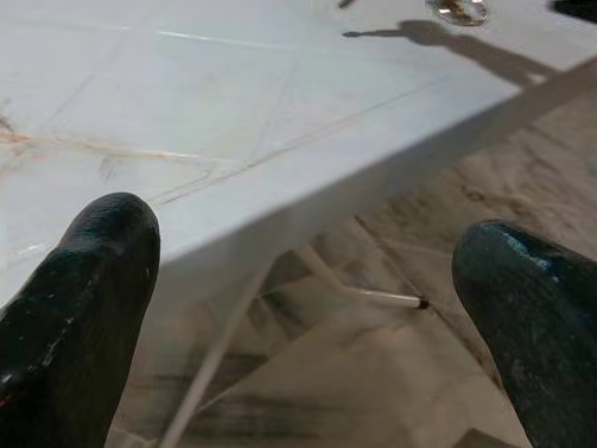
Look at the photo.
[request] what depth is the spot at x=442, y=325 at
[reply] Approximately 99.2 centimeters.
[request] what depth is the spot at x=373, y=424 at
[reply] Approximately 87.1 centimeters.
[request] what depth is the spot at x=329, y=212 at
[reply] Approximately 25.0 centimeters.
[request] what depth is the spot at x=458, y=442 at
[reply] Approximately 87.6 centimeters.
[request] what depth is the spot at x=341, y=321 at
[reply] Approximately 96.4 centimeters.
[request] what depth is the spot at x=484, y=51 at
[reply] Approximately 32.1 centimeters.
